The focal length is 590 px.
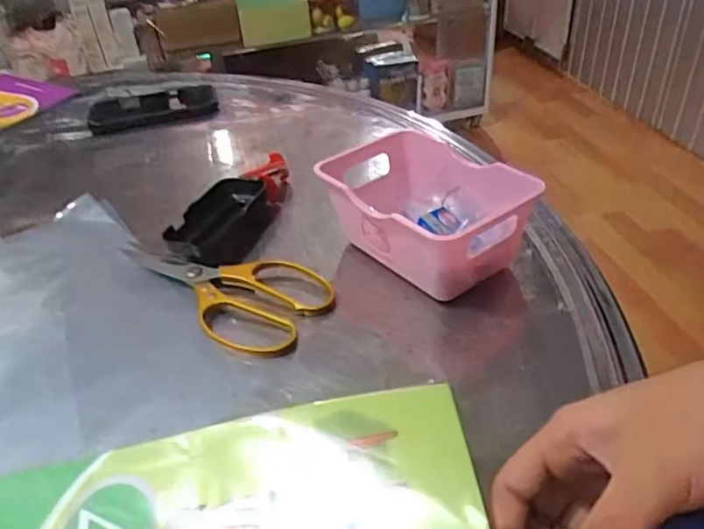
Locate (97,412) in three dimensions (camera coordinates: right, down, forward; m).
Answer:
(-0.160, 0.094, 0.375)

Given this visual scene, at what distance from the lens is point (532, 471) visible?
24.7 cm

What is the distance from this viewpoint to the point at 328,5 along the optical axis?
183.0 cm

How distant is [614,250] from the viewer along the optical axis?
162.3 cm

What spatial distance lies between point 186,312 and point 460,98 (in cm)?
192.1

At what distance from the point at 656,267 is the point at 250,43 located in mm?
1414

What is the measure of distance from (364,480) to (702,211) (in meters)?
1.892

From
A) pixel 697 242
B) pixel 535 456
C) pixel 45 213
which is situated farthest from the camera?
pixel 697 242

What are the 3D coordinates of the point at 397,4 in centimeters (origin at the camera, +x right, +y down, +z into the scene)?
(15.0, -84.9, 194.3)

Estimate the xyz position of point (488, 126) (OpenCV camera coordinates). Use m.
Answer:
(0.519, -0.526, 2.268)

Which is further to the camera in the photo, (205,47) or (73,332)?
(205,47)

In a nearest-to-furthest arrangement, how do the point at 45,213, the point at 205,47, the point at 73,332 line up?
the point at 73,332
the point at 45,213
the point at 205,47

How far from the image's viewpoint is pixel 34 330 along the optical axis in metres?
0.447

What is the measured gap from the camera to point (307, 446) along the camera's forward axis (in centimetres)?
28.1

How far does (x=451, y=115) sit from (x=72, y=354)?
1977mm

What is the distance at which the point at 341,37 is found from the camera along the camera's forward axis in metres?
2.025

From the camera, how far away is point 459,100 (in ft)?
7.178

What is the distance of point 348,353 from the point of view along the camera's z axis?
0.398m

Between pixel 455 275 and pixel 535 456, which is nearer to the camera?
pixel 535 456

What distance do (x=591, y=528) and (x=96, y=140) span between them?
662mm

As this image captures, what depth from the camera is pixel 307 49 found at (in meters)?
2.008

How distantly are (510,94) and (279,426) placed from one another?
96.49 inches

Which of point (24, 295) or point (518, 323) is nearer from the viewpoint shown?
point (518, 323)
